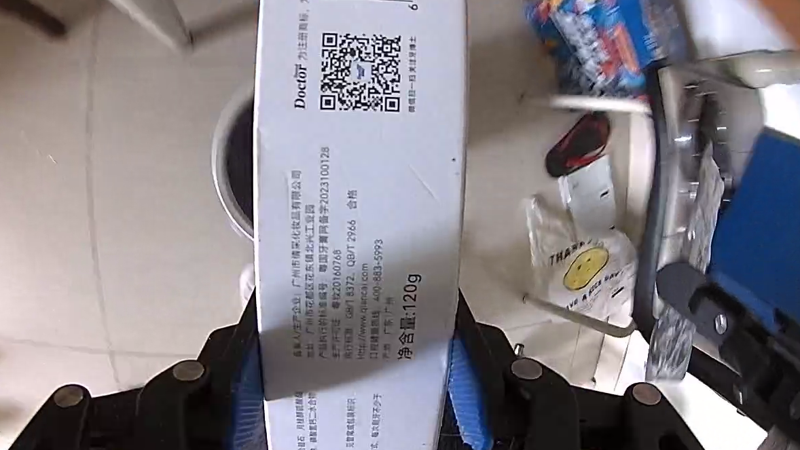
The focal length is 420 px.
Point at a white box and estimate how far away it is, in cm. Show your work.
Position in the image: (360, 193)
Edges: (255, 210), (461, 217)
Apparent span = √((461 - 255)² + (217 - 210)²) = 206 px
True span ≈ 4.4 cm
Distance from the camera = focal length × true span / apparent span = 420 × 4.4 / 206 = 9.0 cm
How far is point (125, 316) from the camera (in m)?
0.743
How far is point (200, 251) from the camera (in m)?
0.767
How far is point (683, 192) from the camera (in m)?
0.473
